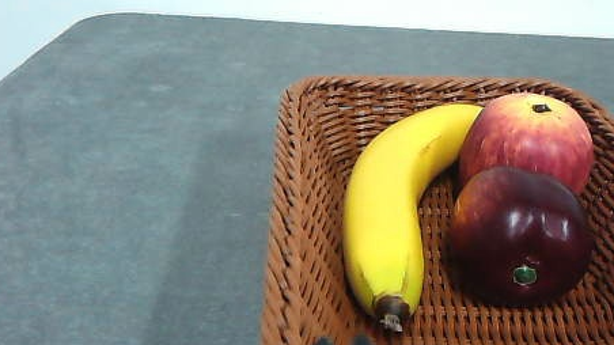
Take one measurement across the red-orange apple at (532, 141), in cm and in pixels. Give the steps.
True span ≈ 6.6 cm
Endpoints: (466, 137), (592, 146)
Span in pixels = √((592 - 466)² + (146 - 137)²) = 126 px
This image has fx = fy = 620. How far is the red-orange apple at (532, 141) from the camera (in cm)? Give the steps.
Depth = focal length · true span / span in pixels = 620 · 6.6 / 126 = 32.5 cm
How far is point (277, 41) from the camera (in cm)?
65.2
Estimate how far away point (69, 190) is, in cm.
38.4
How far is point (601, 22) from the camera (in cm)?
71.1
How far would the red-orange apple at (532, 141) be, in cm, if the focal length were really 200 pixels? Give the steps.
Depth = focal length · true span / span in pixels = 200 · 6.6 / 126 = 10.5 cm
